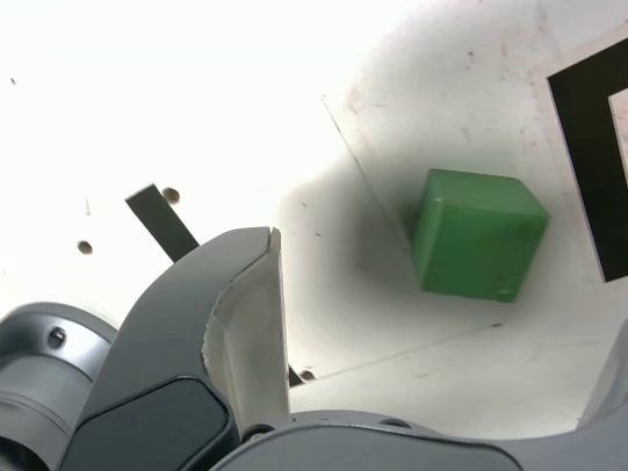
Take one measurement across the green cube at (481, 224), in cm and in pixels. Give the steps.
Real size: about 5.4 cm
Edge pixels: (471, 297), (489, 175)
Size in the image = sqrt((489 - 471)^2 + (297 - 175)^2) = 123 px
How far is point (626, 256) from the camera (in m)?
0.210
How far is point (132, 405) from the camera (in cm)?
7.1
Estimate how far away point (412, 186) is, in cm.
20.6
